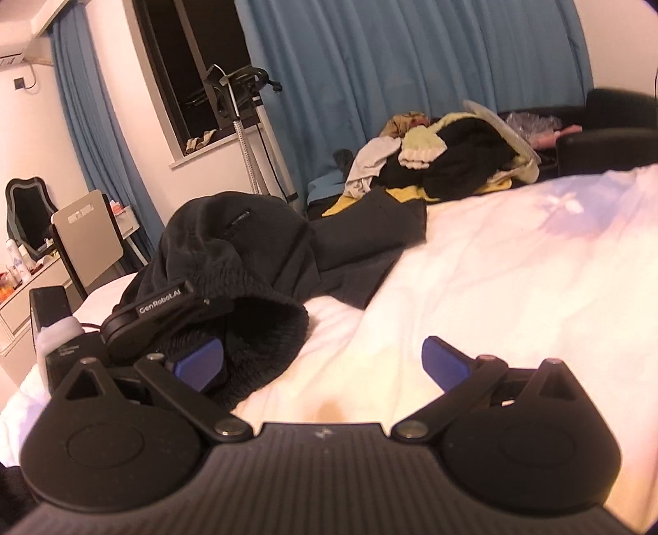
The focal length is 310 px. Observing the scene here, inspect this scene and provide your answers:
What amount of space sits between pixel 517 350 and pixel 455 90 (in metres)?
1.323

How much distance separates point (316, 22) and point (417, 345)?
1397 mm

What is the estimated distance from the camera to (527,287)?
10.22 inches

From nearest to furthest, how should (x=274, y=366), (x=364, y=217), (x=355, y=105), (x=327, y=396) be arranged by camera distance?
1. (x=327, y=396)
2. (x=274, y=366)
3. (x=364, y=217)
4. (x=355, y=105)

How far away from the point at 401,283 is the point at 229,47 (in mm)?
1604

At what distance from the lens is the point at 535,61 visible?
93.6 cm

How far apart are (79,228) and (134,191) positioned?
0.695 m

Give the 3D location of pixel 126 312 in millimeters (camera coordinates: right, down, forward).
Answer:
(-130, 29, 168)

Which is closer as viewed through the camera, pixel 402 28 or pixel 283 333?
pixel 283 333

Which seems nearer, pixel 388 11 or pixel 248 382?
pixel 248 382

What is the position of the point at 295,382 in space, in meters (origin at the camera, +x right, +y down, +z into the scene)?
(-0.026, 0.104, 0.265)

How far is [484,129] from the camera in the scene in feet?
2.841

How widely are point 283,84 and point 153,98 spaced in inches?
32.26

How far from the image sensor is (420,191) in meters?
0.950

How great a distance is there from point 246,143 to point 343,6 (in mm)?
773

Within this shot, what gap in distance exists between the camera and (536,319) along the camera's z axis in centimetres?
22.7

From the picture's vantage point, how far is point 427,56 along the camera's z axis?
3.484ft

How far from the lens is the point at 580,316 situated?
203 mm

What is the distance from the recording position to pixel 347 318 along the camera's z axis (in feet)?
1.055

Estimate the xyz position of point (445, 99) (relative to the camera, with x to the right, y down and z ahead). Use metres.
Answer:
(0.548, -0.767, 1.162)

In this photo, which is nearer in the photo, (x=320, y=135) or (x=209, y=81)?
(x=209, y=81)

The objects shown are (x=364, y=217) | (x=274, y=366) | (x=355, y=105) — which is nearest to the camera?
(x=274, y=366)

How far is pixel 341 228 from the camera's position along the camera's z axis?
1.302ft
